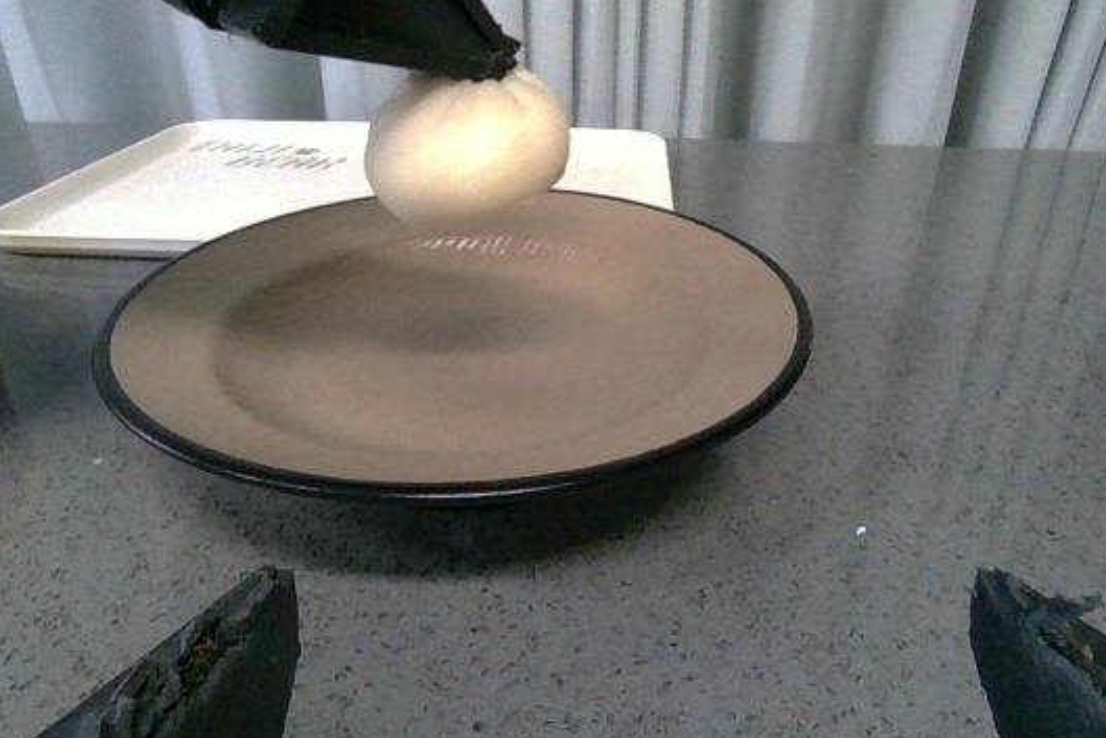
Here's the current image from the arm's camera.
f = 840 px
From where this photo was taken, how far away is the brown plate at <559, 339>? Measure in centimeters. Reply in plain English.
It's 31.4cm away.
